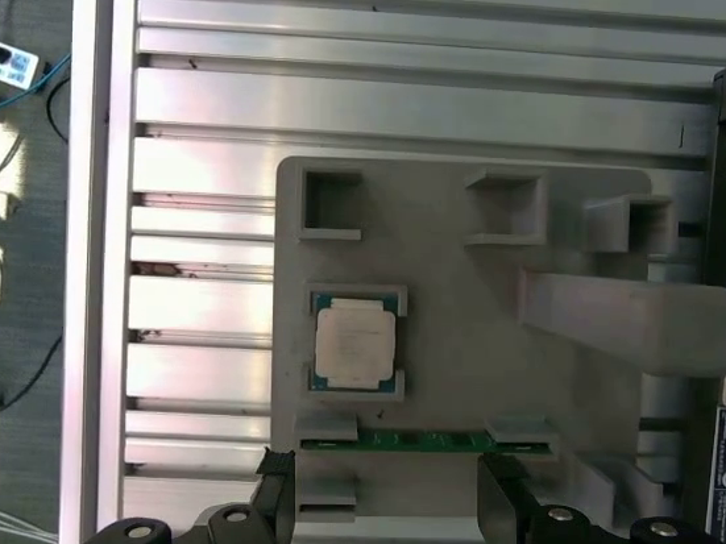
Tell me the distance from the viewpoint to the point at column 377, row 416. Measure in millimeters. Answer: 303
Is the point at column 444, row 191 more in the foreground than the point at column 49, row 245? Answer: yes
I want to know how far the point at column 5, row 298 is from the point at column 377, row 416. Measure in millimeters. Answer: 1110
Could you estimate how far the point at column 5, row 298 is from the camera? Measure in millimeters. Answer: 1098
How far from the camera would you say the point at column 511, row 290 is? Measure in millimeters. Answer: 303
